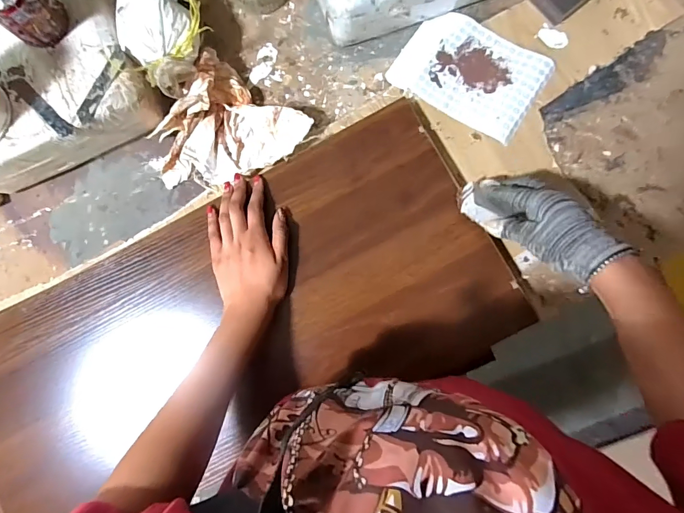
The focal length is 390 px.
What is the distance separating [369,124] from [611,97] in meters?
0.33

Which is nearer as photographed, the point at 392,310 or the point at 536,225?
the point at 536,225

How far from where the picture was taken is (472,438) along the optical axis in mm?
228

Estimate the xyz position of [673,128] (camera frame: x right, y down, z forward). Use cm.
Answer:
(42.8, -16.7, 53.5)

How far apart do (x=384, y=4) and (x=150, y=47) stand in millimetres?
288

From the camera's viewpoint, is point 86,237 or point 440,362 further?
point 86,237

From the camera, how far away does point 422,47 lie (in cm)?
52.8

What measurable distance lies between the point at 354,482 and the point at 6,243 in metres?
0.62

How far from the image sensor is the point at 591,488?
0.660 feet

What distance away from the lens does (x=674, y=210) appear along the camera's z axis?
52.7 centimetres

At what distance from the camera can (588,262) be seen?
36.7cm

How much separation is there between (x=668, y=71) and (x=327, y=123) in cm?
45.4

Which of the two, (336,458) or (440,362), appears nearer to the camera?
(336,458)

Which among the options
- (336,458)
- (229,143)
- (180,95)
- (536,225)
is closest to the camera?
(336,458)

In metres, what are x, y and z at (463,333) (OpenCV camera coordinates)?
(0.142, 0.091, 0.479)

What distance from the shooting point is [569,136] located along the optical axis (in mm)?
533

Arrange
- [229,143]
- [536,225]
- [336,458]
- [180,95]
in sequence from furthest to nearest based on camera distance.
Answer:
[229,143]
[180,95]
[536,225]
[336,458]

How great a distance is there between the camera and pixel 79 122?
1.441ft

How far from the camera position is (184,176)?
0.53m

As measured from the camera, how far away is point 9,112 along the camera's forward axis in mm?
431

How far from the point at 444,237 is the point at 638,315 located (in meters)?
0.20

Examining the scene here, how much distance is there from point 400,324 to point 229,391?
0.703ft

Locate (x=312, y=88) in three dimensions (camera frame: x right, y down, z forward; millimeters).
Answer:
(-44, -238, 538)
